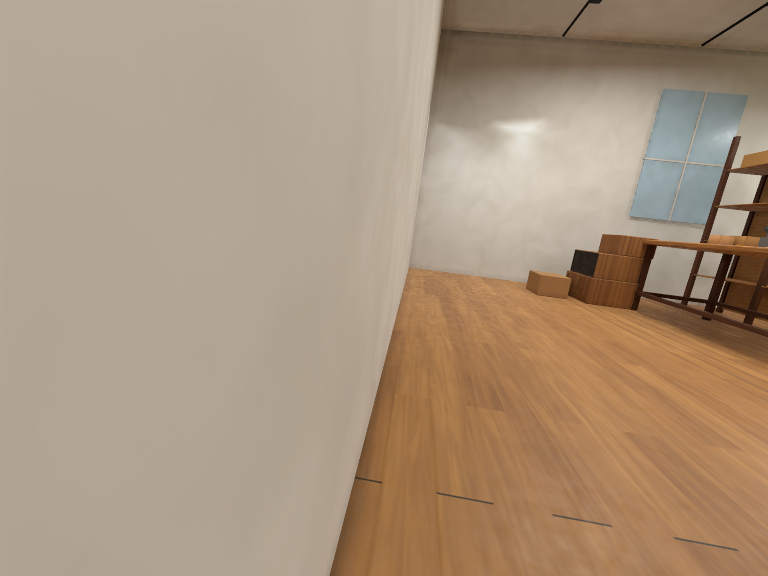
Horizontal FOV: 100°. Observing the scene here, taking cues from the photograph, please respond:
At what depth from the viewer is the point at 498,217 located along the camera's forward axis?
4647 millimetres

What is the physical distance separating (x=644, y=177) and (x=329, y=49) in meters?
5.56

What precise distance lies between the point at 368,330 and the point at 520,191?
4573mm

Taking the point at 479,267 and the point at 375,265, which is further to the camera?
the point at 479,267

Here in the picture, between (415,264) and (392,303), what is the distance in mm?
3448

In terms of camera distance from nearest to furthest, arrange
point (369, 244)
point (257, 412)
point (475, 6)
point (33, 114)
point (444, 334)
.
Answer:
point (33, 114)
point (257, 412)
point (369, 244)
point (444, 334)
point (475, 6)

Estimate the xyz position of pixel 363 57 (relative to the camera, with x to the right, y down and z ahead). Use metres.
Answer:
(-0.020, -0.223, 0.312)

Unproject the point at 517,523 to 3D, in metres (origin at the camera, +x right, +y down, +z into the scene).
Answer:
(0.310, 0.547, 0.750)

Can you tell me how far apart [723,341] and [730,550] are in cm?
281.8

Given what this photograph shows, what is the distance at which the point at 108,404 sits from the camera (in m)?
0.09

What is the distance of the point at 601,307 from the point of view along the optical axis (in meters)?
3.55

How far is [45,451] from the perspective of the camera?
0.238 ft

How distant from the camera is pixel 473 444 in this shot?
100.9 cm

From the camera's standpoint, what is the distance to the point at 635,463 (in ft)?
3.32

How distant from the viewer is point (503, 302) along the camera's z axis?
3186mm

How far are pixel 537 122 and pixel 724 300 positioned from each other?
332.3 cm

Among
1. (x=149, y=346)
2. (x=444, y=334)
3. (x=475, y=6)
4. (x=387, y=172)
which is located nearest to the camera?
(x=149, y=346)

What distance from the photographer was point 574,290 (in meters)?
3.93

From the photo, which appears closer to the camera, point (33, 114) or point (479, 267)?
point (33, 114)

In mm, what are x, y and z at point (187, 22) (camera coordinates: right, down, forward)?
(-58, -78, 95)

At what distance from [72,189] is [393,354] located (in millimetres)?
1593

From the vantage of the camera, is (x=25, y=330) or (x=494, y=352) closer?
(x=25, y=330)

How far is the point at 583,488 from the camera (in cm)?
88.2
